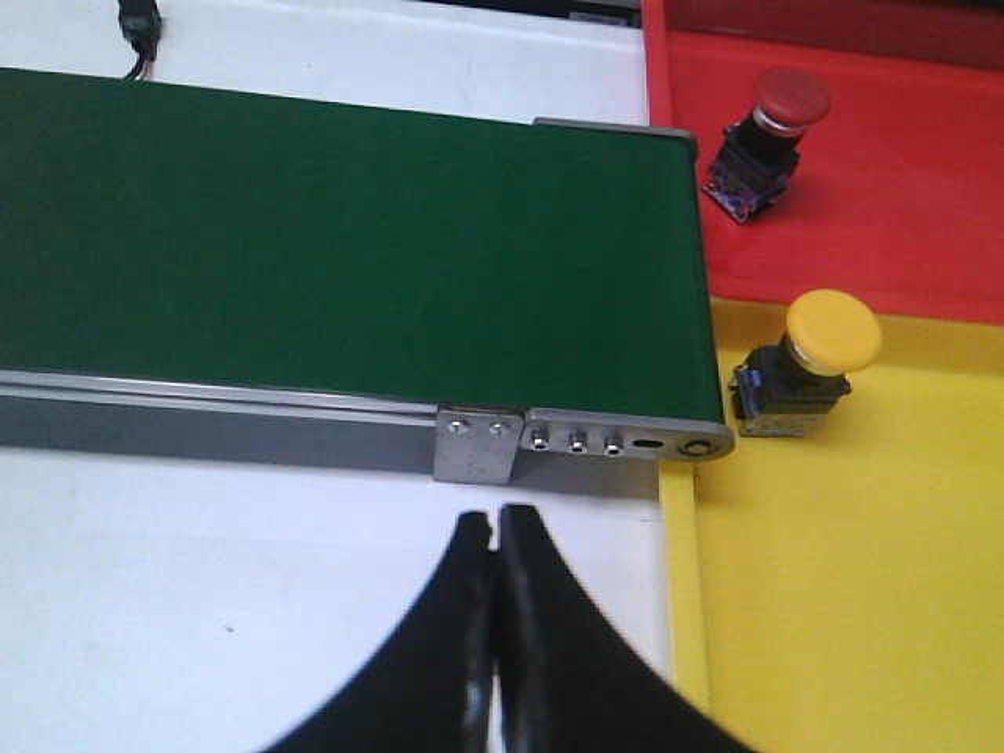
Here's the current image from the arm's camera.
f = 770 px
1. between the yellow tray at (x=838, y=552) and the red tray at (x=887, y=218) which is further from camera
My answer is the red tray.
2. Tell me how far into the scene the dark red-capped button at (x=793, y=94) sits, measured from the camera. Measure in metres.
That's 0.375 m.
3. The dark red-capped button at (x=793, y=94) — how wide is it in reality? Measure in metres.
Looks like 0.034 m.
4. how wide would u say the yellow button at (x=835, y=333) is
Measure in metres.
Around 0.036 m, I'd say.
